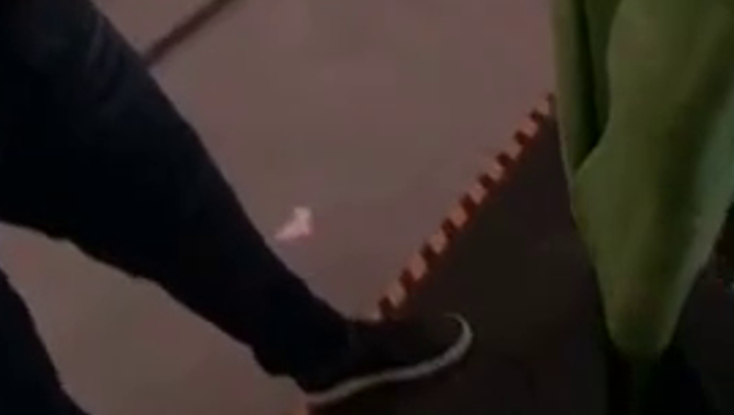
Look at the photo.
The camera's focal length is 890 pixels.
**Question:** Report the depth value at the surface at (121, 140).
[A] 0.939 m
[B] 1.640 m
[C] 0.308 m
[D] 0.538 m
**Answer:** [A]

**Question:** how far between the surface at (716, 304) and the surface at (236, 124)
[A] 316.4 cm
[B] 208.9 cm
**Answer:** [B]

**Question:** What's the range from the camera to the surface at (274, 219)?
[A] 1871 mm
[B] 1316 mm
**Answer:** [A]

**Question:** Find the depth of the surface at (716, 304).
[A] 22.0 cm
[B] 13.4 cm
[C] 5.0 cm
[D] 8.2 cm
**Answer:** [D]

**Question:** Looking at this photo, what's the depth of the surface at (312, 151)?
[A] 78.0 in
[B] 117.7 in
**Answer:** [A]

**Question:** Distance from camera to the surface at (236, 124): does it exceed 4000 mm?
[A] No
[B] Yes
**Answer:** [A]

